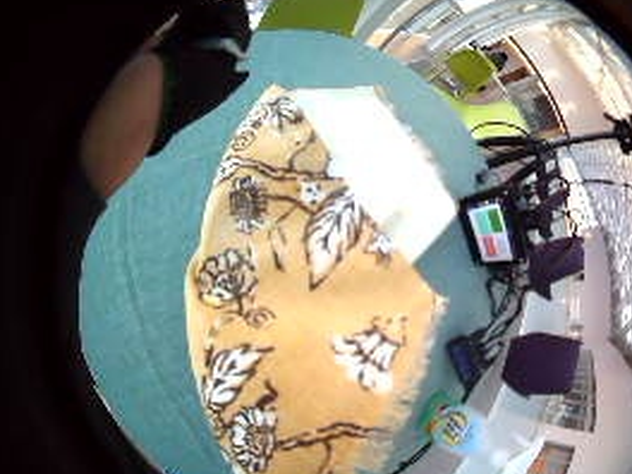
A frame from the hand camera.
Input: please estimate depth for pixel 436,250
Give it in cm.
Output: Around 24.3 cm.
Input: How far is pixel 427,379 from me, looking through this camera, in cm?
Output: I'd say 20.1 cm.
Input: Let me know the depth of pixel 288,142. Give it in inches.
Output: Pixel 288,142 sits about 4.9 in away.
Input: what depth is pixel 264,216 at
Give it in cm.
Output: Roughly 12.4 cm from the viewpoint.
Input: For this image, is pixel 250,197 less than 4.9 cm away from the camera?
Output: no
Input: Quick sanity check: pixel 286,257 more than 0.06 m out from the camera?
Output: yes
